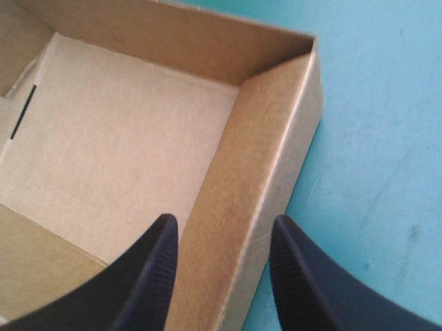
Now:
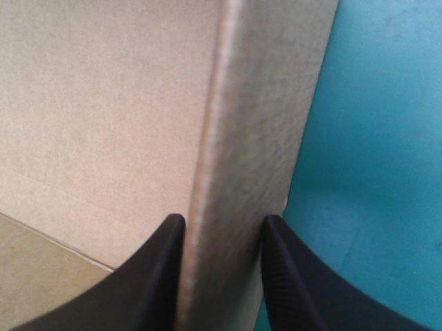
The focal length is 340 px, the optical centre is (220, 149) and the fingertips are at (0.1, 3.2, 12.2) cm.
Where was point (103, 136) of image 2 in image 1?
[155, 176]
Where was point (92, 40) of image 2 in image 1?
[166, 114]
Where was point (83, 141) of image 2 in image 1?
[138, 177]
